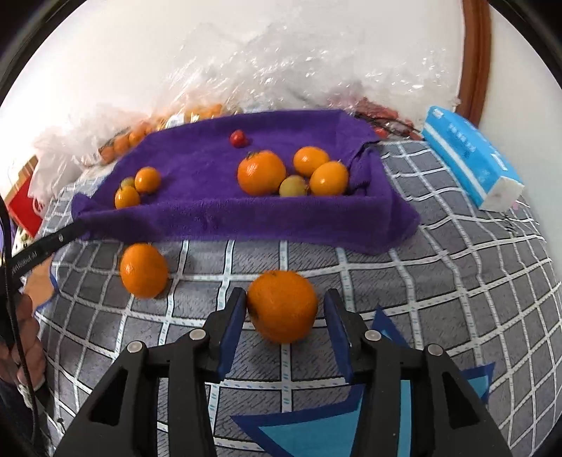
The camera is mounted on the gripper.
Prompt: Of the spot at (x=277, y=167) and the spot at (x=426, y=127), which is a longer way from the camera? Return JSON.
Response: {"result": "spot at (x=426, y=127)"}

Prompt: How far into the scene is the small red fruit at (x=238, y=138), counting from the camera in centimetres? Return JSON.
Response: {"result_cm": 25.9}

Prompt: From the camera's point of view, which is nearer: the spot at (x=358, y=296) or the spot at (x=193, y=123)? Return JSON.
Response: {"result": "spot at (x=358, y=296)"}

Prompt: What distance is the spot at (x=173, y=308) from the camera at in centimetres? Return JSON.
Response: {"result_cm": 13.8}

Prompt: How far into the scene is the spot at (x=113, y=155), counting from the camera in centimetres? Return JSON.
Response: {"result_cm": 33.6}

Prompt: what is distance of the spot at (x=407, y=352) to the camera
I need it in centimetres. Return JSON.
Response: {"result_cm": 6.8}

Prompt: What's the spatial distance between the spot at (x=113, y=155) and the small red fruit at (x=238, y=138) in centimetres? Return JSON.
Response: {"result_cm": 32.8}

